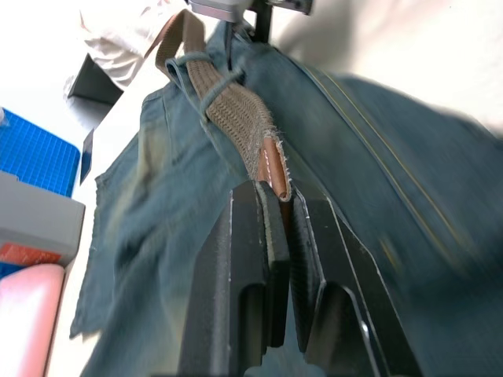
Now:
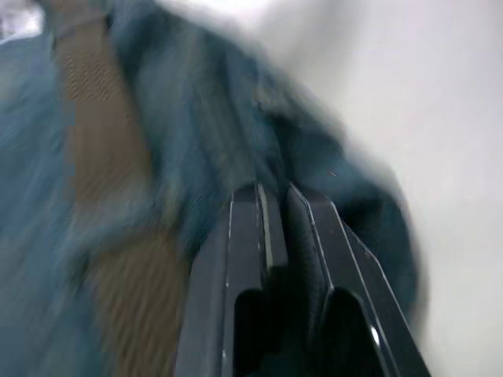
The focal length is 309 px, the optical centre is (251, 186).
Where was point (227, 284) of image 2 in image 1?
on the gripper
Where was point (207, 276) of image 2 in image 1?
on the gripper
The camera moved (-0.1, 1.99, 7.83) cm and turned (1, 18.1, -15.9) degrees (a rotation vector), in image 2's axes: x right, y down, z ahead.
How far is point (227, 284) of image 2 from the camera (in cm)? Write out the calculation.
Same point in image 1: it moves with the camera, so can't triangulate
Depth by eye: about 5.5 cm
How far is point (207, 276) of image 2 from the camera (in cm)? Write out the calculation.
Same point in image 1: it moves with the camera, so can't triangulate
Depth by eye: about 5.8 cm
